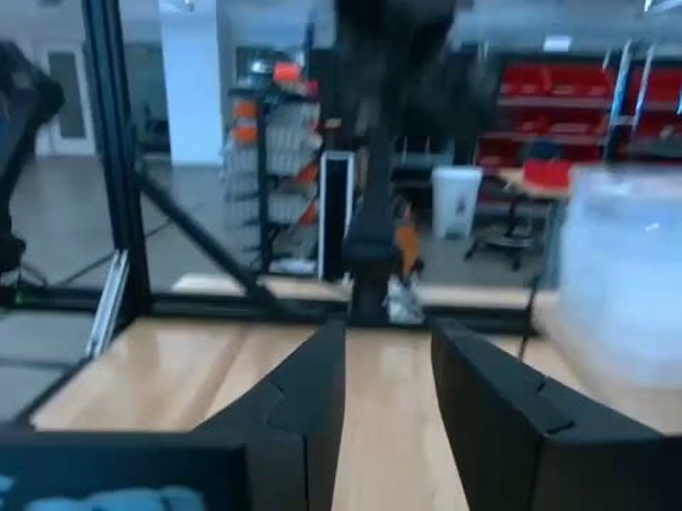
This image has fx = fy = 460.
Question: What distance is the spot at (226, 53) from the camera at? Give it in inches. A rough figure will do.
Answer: The spot at (226, 53) sits about 166 in away.

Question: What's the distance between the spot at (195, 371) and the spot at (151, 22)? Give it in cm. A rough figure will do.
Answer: 466 cm

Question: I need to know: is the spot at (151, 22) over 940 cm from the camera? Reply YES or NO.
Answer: NO.

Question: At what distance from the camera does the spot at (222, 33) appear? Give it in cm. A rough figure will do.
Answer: The spot at (222, 33) sits about 417 cm away.

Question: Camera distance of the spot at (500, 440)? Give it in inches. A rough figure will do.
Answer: I'd say 3 in.

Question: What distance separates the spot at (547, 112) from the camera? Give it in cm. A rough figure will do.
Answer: 365 cm from the camera.

